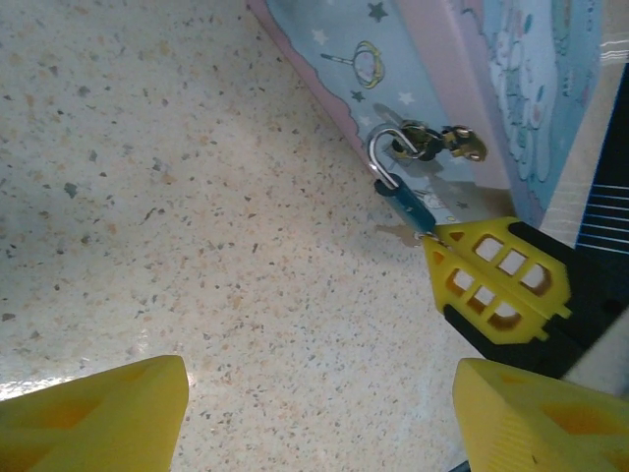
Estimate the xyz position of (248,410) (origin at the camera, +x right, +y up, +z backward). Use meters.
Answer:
(-0.031, -0.083, -0.181)

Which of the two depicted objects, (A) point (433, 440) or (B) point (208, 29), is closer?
(B) point (208, 29)

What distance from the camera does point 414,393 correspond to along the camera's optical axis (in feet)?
1.005

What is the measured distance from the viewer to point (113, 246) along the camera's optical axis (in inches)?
4.90

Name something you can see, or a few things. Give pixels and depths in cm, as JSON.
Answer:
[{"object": "speckled beige bench", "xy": [147, 197], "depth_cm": 12.9}]

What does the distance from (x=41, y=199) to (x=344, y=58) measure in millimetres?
108

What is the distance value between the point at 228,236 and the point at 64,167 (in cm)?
6.2

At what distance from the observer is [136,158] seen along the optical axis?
0.407 ft

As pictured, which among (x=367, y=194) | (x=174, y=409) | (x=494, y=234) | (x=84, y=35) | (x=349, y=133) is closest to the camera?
(x=174, y=409)

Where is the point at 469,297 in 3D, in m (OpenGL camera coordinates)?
(0.064, -0.026, -0.158)

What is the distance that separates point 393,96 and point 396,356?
0.631 ft

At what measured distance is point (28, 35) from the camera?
3.93 inches

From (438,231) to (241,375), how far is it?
0.364 feet

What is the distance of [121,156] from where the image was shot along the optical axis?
4.76 inches

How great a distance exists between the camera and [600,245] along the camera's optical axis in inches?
26.13

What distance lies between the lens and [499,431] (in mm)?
71

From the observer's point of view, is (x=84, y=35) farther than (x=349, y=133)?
No

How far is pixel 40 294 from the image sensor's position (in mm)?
113
